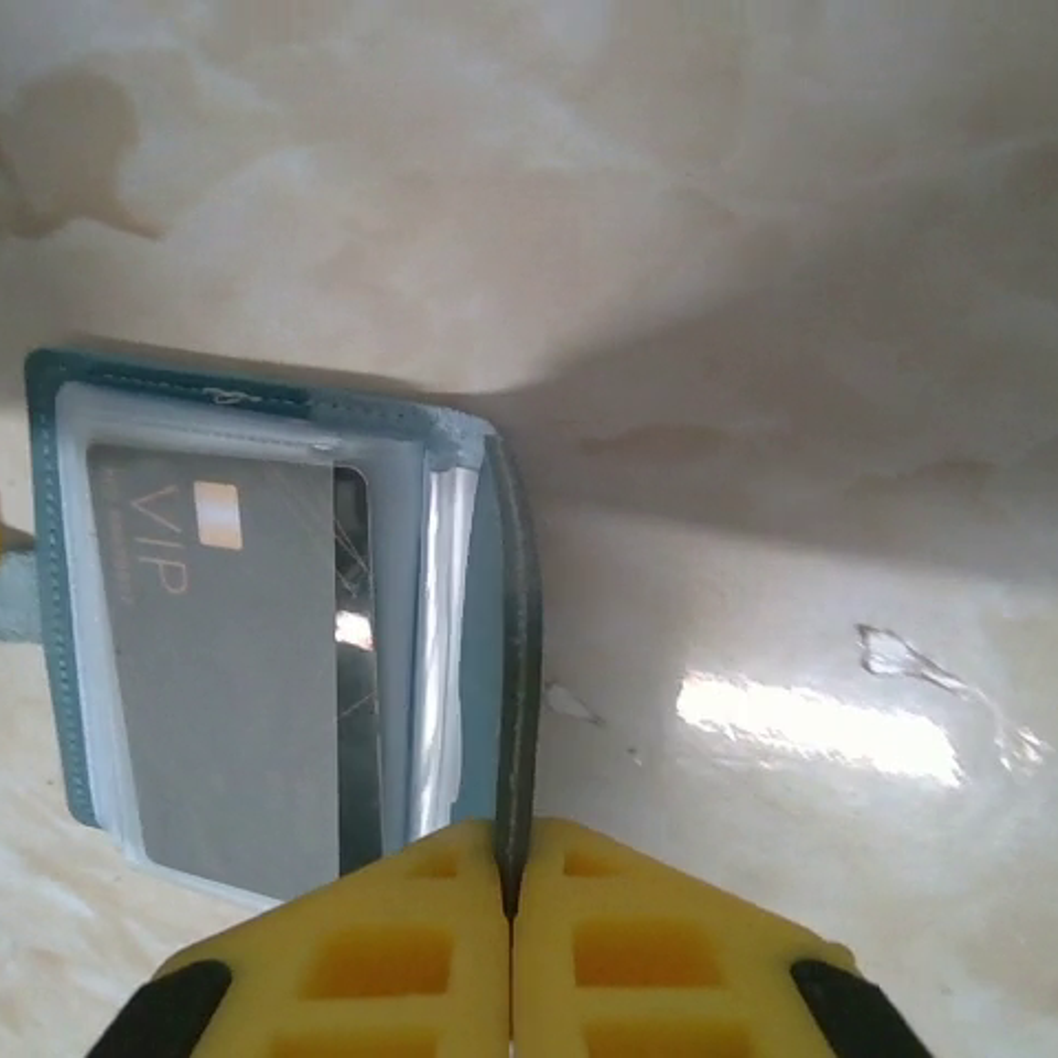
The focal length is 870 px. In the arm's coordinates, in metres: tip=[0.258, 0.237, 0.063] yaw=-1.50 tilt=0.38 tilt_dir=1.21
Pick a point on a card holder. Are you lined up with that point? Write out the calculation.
Card holder: pixel (272, 594)
Where the gripper would land: (626, 663)
Error right in the picture ≈ -0.060 m
Error up in the picture ≈ 0.008 m
Picture right, in the arm's axes = (cos(yaw), sin(yaw)) = (cos(-1.50), sin(-1.50)) = (0.071, -0.997)
Picture up, in the arm's axes = (-sin(yaw), cos(yaw)) = (0.997, 0.071)
Move = error right × picture right + error up × picture up = -0.060 × (0.071, -0.997) + 0.008 × (0.997, 0.071) = (0.004, 0.060) m
Target = tip + move = (0.258, 0.237) + (0.004, 0.060) = (0.262, 0.297) m
Length of the move = √(0.004² + 0.060²) = 0.060 m
Lined up (within 0.02 m)? 0.060 ≥ 0.02, so no
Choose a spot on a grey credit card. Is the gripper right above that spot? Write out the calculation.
Grey credit card: pixel (232, 571)
Where the gripper would land: (626, 663)
Error right in the picture ≈ -0.067 m
Error up in the picture ≈ 0.012 m
Picture right, in the arm's axes = (cos(yaw), sin(yaw)) = (cos(-1.50), sin(-1.50)) = (0.071, -0.997)
Picture up, in the arm's axes = (-sin(yaw), cos(yaw)) = (0.997, 0.071)
Move = error right × picture right + error up × picture up = -0.067 × (0.071, -0.997) + 0.012 × (0.997, 0.071) = (0.007, 0.068) m
Target = tip + move = (0.258, 0.237) + (0.007, 0.068) = (0.265, 0.305) m
Length of the move = √(0.007² + 0.068²) = 0.068 m
Lined up (within 0.02 m)? 0.068 ≥ 0.02, so no
